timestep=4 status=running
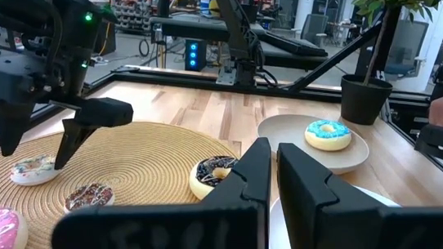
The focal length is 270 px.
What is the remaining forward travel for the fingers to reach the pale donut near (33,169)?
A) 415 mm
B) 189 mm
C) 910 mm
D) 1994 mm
B

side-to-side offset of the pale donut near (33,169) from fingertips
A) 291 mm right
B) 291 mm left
B

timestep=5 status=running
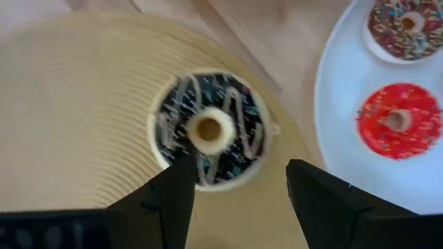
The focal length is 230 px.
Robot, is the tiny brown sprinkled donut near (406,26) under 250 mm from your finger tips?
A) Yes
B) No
A

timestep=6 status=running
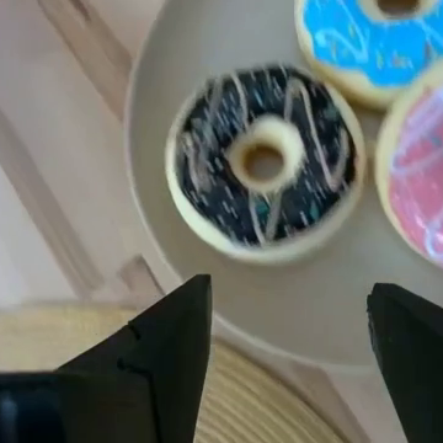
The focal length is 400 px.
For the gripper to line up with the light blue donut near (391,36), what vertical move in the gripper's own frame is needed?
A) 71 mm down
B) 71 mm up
B

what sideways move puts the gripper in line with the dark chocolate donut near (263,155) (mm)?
8 mm left.

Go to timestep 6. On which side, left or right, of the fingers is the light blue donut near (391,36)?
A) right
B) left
A

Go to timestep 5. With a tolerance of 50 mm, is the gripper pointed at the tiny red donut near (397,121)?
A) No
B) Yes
A

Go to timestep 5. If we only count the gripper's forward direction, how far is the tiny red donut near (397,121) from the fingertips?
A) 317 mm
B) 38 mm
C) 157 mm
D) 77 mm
B

